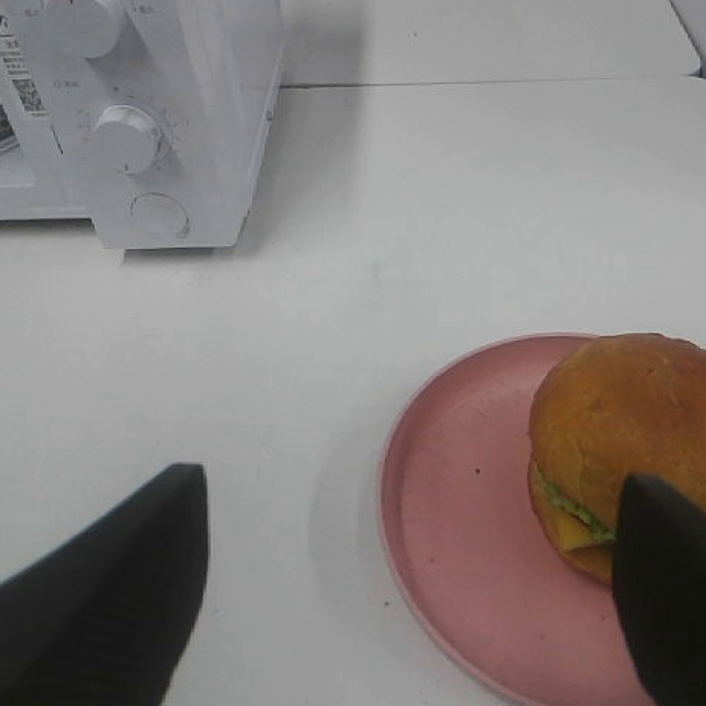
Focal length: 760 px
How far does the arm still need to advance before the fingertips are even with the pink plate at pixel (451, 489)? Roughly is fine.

Around 9 in forward.

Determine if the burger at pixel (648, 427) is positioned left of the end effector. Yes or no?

No

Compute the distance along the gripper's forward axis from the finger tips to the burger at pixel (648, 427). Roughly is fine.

5 in along the approach axis.

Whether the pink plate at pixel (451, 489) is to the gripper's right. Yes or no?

Yes

